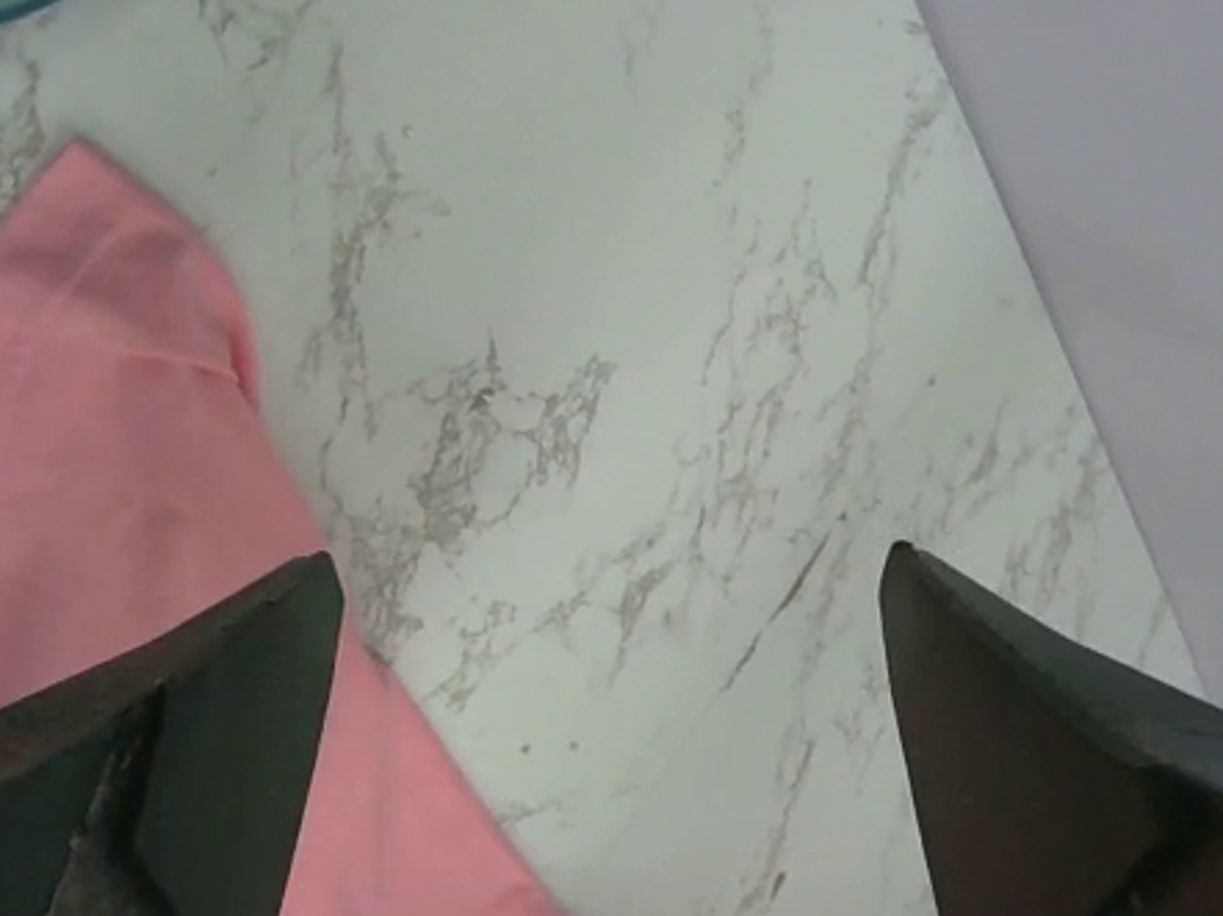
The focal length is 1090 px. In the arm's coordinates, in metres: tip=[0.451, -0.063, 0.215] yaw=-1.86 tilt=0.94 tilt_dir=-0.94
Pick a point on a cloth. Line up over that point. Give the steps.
Cloth: pixel (87, 485)
Spot straight below the gripper: (159, 417)
Offset right in the picture ≈ -0.020 m
Offset up in the picture ≈ -0.017 m
Picture right, in the arm's axes = (cos(yaw), sin(yaw)) = (cos(-1.86), sin(-1.86)) = (-0.285, -0.958)
Picture up, in the arm's axes = (-sin(yaw), cos(yaw)) = (0.958, -0.285)
Move = offset right * picture right + offset up * picture up = -0.020 * (-0.285, -0.958) + (-0.017) * (0.958, -0.285) = (-0.011, 0.024) m
Goal = tip + move = (0.451, -0.063) + (-0.011, 0.024) = (0.440, -0.039) m
Distance to move = sqrt((-0.011)^2 + 0.024^2) = 0.026 m
Lined up before the move (within 0.02 m)? 0.026 >= 0.02, so no
